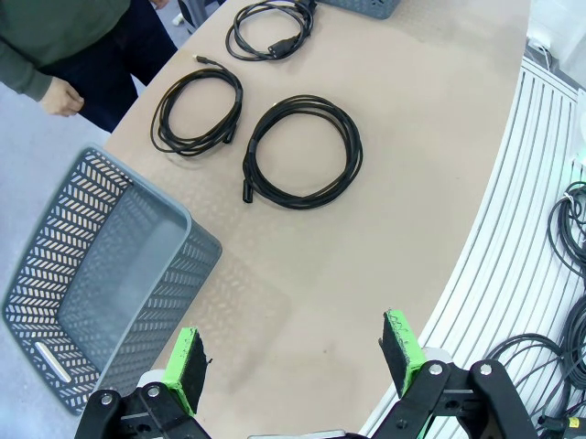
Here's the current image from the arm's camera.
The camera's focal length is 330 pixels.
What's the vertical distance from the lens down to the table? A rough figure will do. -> The camera is at 424 millimetres.
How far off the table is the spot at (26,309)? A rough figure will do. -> It's 76 millimetres up.
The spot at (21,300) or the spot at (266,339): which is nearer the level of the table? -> It's the spot at (266,339).
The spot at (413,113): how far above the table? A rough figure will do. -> Its height is 0 millimetres.
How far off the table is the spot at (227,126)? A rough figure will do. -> It's 17 millimetres up.
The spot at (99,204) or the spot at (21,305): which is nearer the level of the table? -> The spot at (99,204) is lower.
